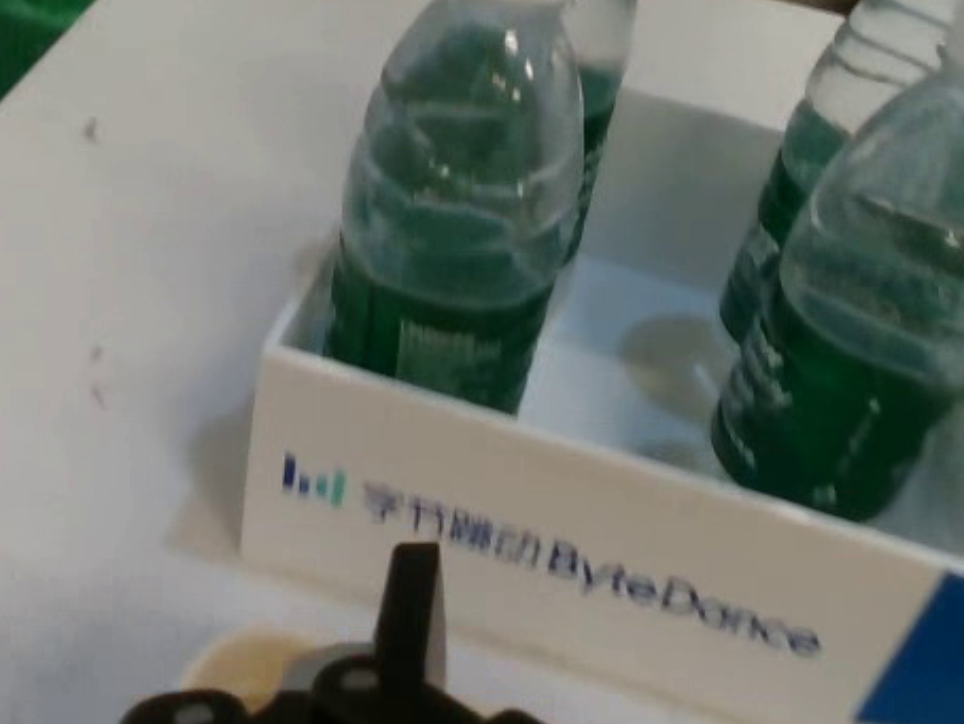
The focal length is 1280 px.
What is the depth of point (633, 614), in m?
0.352
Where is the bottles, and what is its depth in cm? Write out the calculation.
Position in the image: (455, 207)
Edges: (368, 103), (583, 157)
Span in the image = √((583 - 368)² + (157 - 103)²) = 222 px
Actual span ≈ 5.5 cm
Depth = focal length × actual span / span in the image = 1280 × 5.5 / 222 = 31.7 cm
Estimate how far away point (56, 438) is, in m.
0.400
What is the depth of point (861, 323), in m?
0.335
